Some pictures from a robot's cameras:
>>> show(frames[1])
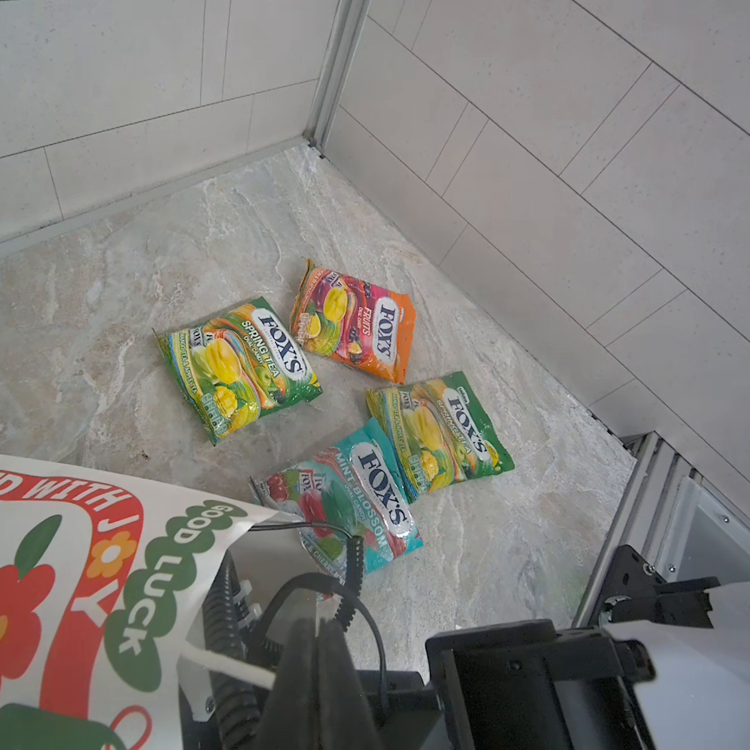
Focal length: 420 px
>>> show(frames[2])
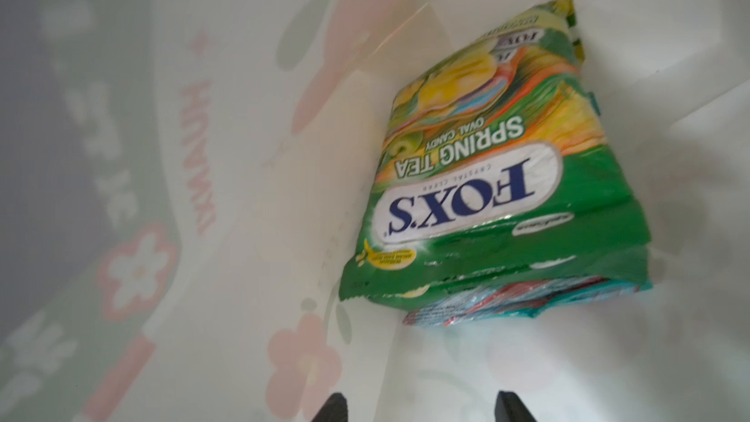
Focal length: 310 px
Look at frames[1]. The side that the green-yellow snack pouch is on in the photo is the left.
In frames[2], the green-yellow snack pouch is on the right.
